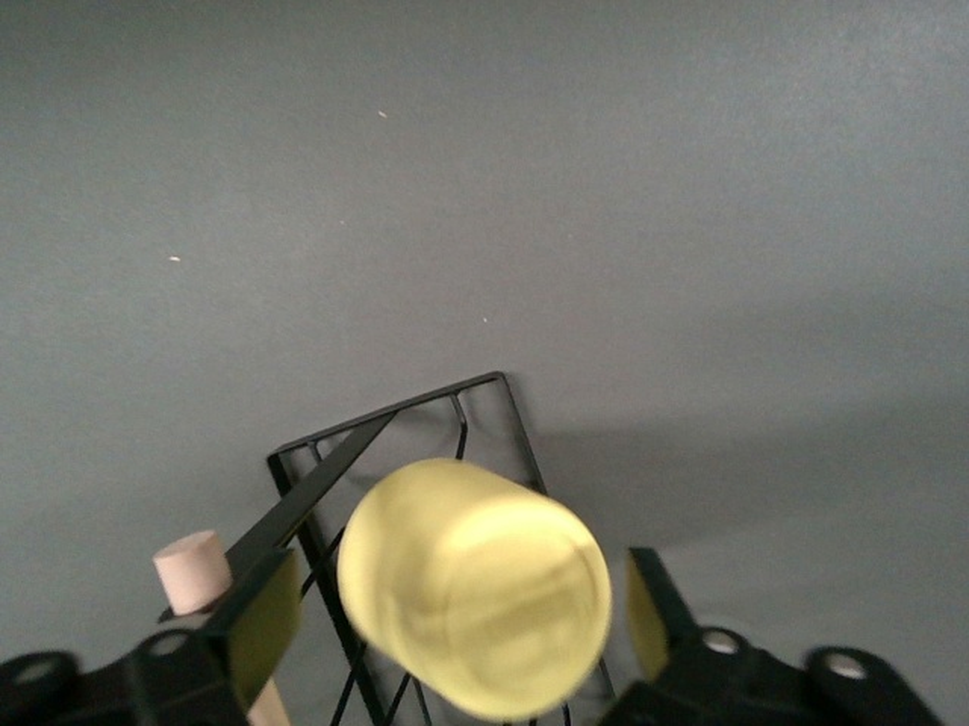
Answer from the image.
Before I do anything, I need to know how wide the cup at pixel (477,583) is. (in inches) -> 2.2 in wide.
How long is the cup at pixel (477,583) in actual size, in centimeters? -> I'd put the cup at pixel (477,583) at 8.0 cm.
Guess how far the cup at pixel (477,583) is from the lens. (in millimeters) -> It's about 138 mm away.
